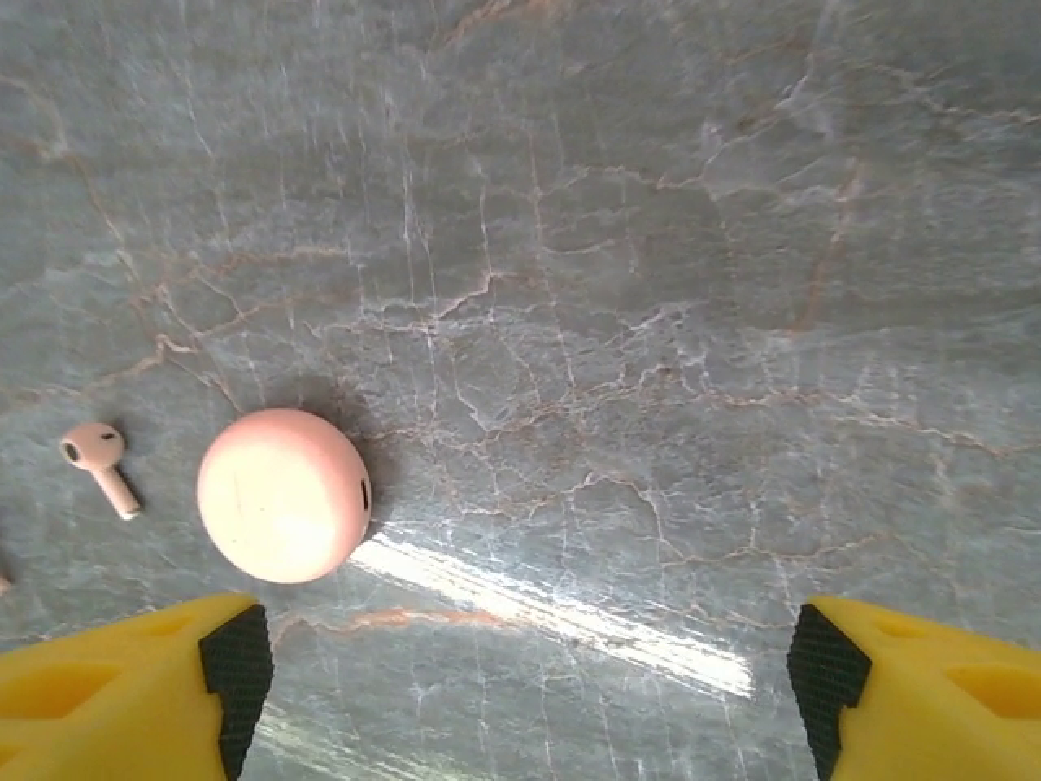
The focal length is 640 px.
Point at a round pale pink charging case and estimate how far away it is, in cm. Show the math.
Pixel: (283, 480)
Edge pixels: (222, 433), (346, 557)
Size in the image = √((346 - 222)² + (557 - 433)²) = 175 px
Actual size ≈ 4.8 cm
Distance from the camera = focal length × actual size / size in the image = 640 × 4.8 / 175 = 17.6 cm
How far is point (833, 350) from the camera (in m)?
0.151
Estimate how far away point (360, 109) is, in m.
0.168
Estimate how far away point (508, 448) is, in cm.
17.3
